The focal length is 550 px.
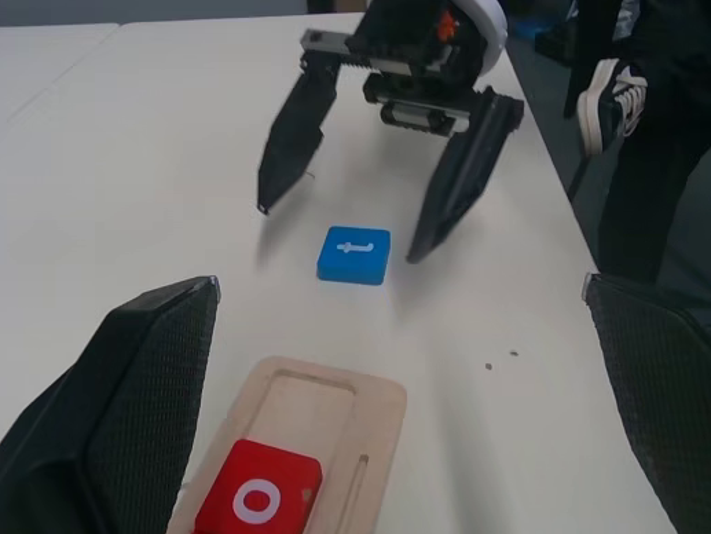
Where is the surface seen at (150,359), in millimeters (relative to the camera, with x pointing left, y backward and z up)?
(27, -73, -12)

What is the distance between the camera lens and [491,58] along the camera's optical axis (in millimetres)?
243

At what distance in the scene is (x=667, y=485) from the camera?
0.08 m

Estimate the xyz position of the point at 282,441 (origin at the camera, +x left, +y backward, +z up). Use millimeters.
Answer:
(25, -191, -60)

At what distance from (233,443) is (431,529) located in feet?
0.23

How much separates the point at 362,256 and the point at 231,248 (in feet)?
0.21

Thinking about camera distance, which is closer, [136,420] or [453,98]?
[136,420]

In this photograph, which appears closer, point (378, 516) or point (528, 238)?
point (378, 516)

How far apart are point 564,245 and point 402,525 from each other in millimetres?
158

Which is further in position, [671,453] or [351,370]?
[351,370]

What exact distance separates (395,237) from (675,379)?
20.2cm

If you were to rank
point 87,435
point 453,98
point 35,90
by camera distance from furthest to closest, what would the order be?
point 35,90 > point 453,98 > point 87,435

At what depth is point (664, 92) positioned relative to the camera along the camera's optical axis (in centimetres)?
87.0

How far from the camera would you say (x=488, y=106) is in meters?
0.23

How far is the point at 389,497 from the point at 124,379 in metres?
0.13

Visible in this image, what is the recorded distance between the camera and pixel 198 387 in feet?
0.31

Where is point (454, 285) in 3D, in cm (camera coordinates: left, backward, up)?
(-4.5, -24.8, -0.8)

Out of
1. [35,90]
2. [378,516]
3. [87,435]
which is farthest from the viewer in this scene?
[35,90]

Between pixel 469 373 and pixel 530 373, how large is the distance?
2.3 cm

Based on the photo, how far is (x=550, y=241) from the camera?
10.58 inches

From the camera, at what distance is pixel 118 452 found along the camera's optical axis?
64mm

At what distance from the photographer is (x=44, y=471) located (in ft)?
0.19

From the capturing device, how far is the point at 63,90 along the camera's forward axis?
448mm
